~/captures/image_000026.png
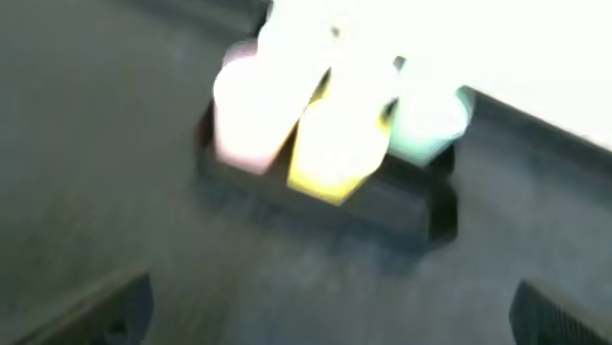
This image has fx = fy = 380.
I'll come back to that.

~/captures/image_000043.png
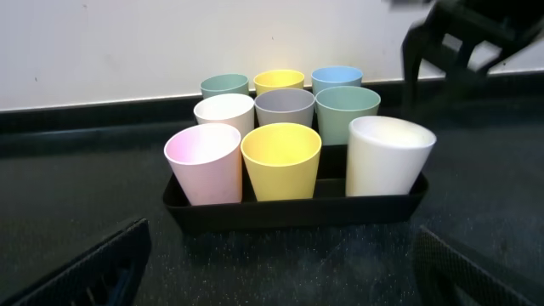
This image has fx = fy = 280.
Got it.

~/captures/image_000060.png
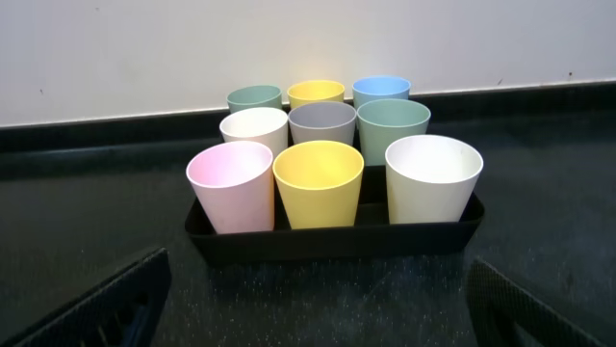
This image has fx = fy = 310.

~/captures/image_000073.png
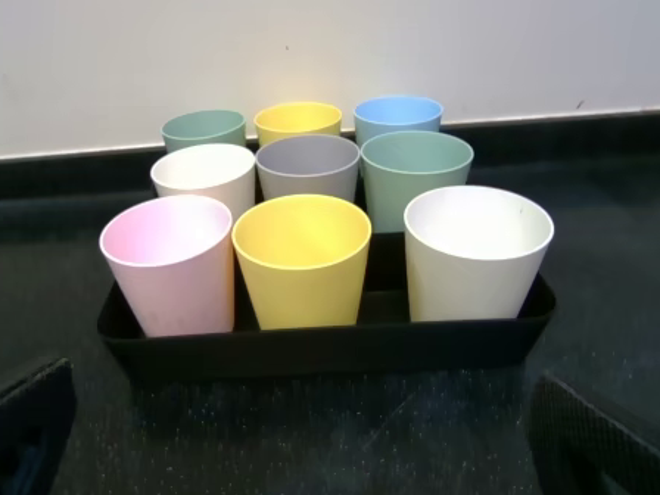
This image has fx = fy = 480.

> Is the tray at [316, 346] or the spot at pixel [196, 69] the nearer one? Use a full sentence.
In the comparison between the tray at [316, 346] and the spot at pixel [196, 69], the closer to the camera is the tray at [316, 346].
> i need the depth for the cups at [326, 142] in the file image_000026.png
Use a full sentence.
The cups at [326, 142] in the file image_000026.png is at a depth of 32.5 cm.
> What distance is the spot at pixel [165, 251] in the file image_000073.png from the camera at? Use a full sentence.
The camera sees the spot at pixel [165, 251] in the file image_000073.png at a depth of 33.2 cm.
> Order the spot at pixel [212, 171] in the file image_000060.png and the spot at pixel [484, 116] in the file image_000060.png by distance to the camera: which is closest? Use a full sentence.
The nearer to the camera, of the spot at pixel [212, 171] in the file image_000060.png and the spot at pixel [484, 116] in the file image_000060.png, is the spot at pixel [212, 171] in the file image_000060.png.
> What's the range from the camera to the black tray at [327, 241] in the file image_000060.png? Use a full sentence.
The black tray at [327, 241] in the file image_000060.png appears at a camera distance of 30.0 cm.
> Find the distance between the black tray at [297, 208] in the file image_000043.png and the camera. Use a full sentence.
The photo places the black tray at [297, 208] in the file image_000043.png at a depth of 29.6 cm.
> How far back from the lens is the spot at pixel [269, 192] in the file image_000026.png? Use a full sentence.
The range from the camera to the spot at pixel [269, 192] in the file image_000026.png is 37.9 cm.
